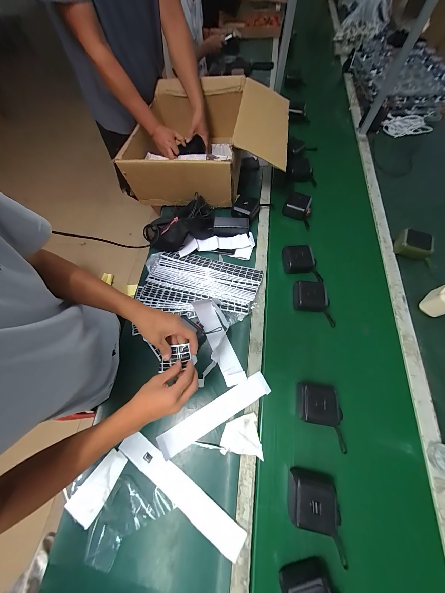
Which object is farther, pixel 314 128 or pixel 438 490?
pixel 314 128

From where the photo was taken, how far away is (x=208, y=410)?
54.2 cm

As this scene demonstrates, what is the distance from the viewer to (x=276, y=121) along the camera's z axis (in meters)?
0.781

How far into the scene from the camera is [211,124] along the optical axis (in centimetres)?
92.7

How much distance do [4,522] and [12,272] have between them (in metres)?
0.344

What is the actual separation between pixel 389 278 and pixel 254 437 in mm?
657

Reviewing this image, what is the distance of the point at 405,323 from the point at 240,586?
75.3 centimetres

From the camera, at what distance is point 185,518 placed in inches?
18.02

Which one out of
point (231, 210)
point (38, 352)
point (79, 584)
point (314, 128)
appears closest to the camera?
point (38, 352)

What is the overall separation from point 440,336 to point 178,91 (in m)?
1.232

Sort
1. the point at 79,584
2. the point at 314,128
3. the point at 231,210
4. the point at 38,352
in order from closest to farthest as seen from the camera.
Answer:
the point at 38,352 < the point at 79,584 < the point at 231,210 < the point at 314,128

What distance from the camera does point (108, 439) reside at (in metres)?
0.345

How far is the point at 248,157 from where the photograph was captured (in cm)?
89.9

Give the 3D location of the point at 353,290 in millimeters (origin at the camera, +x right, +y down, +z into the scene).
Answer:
(459, -22, 708)

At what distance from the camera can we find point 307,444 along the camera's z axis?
70.3cm

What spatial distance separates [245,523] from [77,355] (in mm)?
514

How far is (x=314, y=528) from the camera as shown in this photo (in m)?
0.408

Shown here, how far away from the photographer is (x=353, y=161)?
1.003 meters

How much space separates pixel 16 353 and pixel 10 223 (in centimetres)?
18.3

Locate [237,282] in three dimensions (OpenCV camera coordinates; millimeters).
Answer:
(51, -47, 677)

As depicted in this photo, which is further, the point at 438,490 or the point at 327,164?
the point at 327,164

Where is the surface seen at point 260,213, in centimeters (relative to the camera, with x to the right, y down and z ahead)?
(15.1, -32.7, 80.1)
